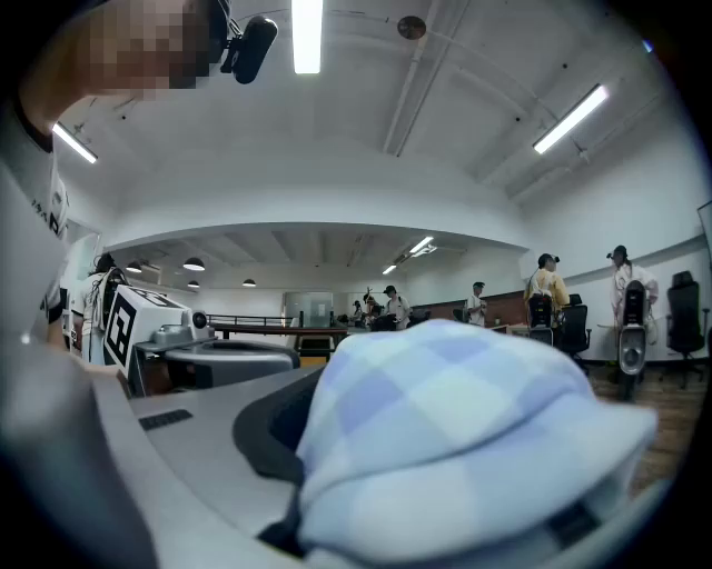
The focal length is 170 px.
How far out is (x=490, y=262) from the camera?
126.57 inches

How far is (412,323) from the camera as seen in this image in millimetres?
2306

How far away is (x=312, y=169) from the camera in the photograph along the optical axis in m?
1.807

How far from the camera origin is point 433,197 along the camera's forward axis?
6.341 feet

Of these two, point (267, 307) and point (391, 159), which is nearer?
point (391, 159)

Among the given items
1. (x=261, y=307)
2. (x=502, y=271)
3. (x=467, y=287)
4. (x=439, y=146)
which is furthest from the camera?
(x=261, y=307)

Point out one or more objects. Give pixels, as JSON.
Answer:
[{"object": "cloth", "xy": [457, 435]}]

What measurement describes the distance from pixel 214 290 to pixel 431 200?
7.447 metres

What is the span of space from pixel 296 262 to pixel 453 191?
5.400m

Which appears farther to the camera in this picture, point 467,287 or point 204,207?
point 467,287

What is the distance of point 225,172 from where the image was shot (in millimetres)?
1681

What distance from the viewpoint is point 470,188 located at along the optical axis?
207.5cm

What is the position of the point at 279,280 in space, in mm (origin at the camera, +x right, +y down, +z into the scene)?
(-2587, -91, 6030)

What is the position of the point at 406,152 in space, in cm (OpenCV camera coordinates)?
(84.8, -191.2, 201.9)

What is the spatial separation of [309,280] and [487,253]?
18.414 ft

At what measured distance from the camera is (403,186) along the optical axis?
190.4 cm

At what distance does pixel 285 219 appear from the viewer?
1.661 metres

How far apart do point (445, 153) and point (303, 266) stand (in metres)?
5.498
